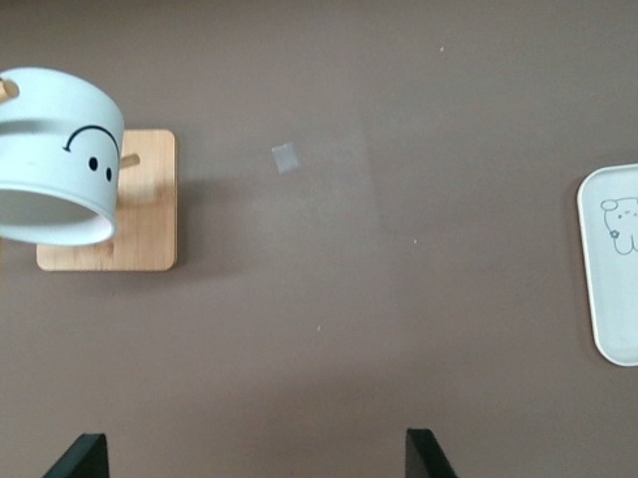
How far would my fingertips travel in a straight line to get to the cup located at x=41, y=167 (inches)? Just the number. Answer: 8.4
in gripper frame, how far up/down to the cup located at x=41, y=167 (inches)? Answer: 3.9 up
